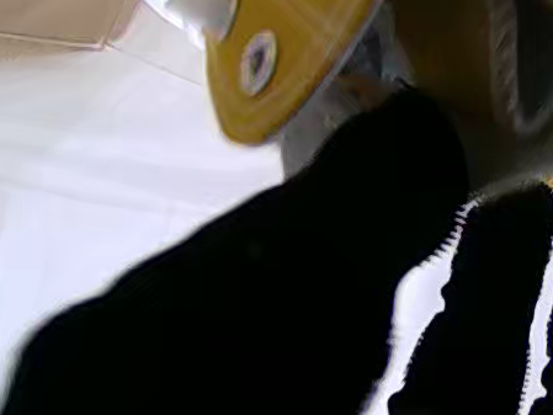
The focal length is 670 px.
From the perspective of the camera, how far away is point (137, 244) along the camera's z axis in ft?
1.786

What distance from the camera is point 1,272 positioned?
1.799ft

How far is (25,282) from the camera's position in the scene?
54.8 centimetres

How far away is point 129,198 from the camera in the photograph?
54.3 cm

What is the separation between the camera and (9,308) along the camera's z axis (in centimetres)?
54.9

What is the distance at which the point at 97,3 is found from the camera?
1.770 ft

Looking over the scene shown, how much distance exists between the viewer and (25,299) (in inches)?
21.60

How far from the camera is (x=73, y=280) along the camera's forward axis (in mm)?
547

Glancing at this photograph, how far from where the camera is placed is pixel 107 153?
54.3 centimetres
